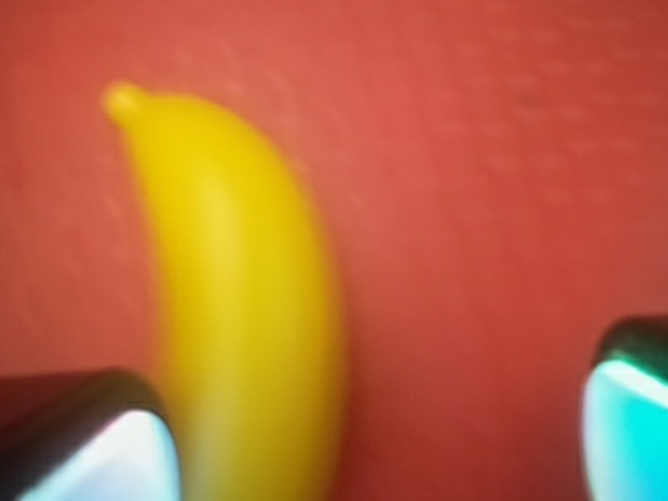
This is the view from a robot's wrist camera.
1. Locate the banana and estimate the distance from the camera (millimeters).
(247, 332), 87mm
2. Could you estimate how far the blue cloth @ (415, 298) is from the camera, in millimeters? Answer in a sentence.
No blue cloth in view, so I can't say.
